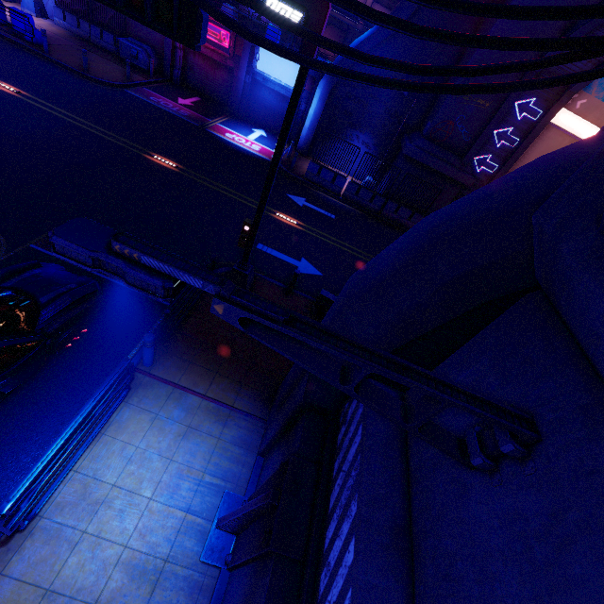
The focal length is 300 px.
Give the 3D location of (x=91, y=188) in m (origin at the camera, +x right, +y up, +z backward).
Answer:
(-7.68, 4.14, -11.00)

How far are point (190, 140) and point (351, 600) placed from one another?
63.7ft

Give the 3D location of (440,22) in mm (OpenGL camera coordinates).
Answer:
(7375, 14926, -16109)

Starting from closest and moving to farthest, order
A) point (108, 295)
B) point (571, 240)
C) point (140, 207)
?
point (571, 240)
point (108, 295)
point (140, 207)

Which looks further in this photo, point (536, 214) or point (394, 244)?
point (394, 244)

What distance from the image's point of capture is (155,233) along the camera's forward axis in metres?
10.6

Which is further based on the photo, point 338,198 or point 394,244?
point 338,198

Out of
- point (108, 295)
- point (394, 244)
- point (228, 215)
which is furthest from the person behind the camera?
point (228, 215)

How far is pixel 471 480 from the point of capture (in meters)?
2.31

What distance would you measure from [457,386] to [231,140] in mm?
20734

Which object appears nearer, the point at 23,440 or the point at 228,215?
the point at 23,440

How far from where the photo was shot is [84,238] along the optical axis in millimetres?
1715

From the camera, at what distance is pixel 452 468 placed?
8.30 feet

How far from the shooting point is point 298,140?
22.7 metres

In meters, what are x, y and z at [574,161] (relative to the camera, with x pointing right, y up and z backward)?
(2.85, 1.47, -3.16)

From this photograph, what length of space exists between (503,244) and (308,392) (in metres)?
3.41

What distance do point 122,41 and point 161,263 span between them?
89.2 ft

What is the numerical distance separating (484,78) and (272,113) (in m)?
14.0

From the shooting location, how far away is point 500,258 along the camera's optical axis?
3.22 meters

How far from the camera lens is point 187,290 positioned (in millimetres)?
7520

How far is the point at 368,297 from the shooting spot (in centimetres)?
425

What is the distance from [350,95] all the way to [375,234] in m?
9.34

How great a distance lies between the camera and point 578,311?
76.2 inches
